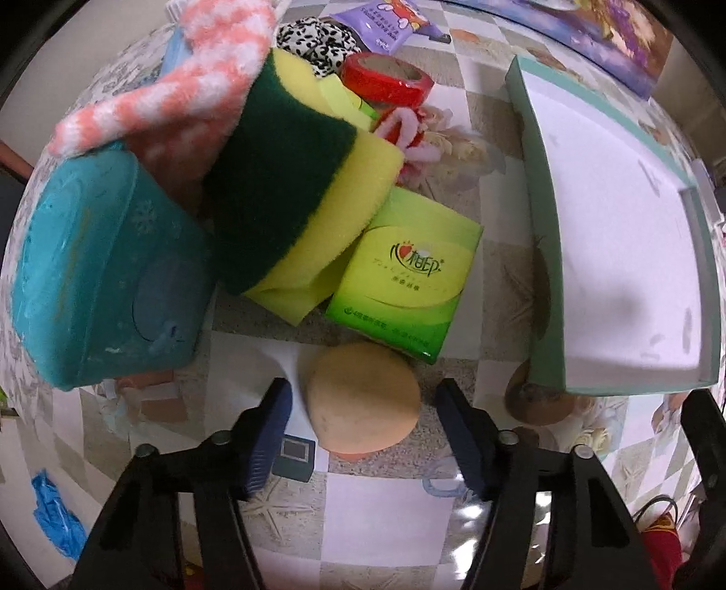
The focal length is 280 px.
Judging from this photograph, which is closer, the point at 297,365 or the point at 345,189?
the point at 345,189

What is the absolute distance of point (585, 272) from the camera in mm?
124

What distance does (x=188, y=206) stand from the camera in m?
0.101

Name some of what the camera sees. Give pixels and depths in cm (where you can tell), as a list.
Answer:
- teal wipes pack (100, 268)
- red tape roll (386, 80): 11.2 cm
- blue glove (55, 513)
- round beige sponge puff (363, 400): 10.7 cm
- green tissue pack (409, 277): 10.3 cm

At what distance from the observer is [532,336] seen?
12.3 cm

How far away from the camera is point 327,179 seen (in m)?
0.064

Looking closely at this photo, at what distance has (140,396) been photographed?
0.398 ft

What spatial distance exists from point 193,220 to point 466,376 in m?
0.139

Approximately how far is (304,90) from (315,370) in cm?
11.4

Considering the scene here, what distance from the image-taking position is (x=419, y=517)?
0.373ft

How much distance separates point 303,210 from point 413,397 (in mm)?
82

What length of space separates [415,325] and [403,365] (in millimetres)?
21

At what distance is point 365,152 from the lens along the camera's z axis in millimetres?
62

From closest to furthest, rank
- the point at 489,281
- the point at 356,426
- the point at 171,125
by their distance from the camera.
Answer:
the point at 171,125 → the point at 356,426 → the point at 489,281

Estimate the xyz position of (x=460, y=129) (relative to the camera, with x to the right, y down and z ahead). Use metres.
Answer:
(0.061, -0.113, 0.137)

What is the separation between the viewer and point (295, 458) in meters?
0.118

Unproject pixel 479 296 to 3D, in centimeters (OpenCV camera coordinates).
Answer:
(5.7, -0.7, 12.6)

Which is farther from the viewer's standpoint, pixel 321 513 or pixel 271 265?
pixel 321 513
